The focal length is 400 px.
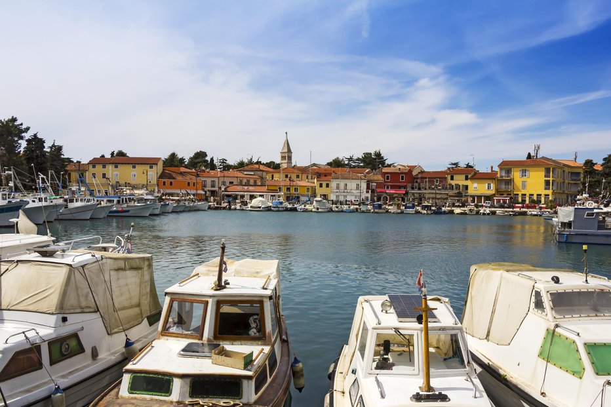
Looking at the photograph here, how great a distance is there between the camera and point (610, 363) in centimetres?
726

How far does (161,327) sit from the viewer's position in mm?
8633

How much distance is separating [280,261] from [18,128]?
232 ft

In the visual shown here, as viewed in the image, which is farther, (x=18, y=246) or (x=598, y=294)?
(x=18, y=246)

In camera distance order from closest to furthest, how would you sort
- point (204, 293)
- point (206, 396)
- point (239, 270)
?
1. point (206, 396)
2. point (204, 293)
3. point (239, 270)

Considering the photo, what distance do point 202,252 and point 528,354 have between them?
28152 mm

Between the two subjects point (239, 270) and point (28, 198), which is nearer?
point (239, 270)

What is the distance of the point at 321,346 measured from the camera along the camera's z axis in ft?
45.9

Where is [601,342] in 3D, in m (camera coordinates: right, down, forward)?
(5.55, 2.61, 7.52)

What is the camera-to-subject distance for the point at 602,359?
7316 mm

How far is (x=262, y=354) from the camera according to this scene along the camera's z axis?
317 inches

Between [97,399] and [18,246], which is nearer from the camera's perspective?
[97,399]

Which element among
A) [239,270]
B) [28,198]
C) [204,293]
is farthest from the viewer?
[28,198]

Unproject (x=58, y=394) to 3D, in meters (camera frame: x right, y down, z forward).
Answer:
(-4.80, 3.71, 7.78)

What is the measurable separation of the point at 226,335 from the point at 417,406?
4147 mm

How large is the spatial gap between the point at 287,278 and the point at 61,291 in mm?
16102

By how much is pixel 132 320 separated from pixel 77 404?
2.76m

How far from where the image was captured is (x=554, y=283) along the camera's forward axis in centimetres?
925

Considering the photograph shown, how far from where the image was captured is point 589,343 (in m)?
7.51

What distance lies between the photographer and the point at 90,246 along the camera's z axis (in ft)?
47.5

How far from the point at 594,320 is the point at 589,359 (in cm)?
145

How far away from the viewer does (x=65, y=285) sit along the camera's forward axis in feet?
29.8

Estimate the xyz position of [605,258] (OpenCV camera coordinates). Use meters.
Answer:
(26.62, 4.89, 35.62)
